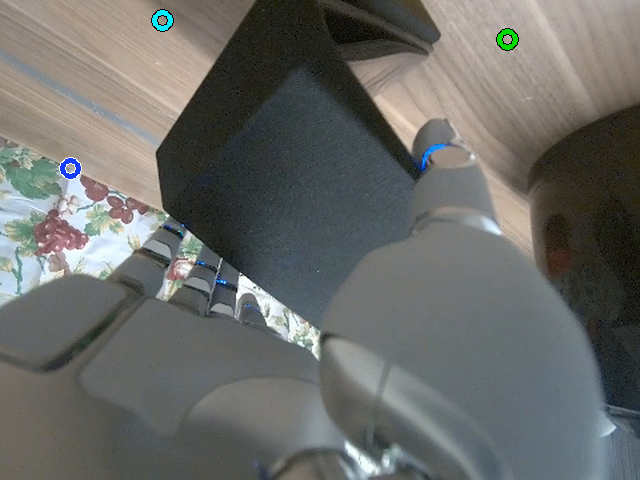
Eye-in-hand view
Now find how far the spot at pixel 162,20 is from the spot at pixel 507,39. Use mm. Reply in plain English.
274 millimeters
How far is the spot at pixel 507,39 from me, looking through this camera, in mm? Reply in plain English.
Depth: 231 millimeters.
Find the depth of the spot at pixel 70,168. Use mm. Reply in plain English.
About 531 millimeters from the camera.
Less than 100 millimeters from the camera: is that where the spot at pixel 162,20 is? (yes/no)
No.
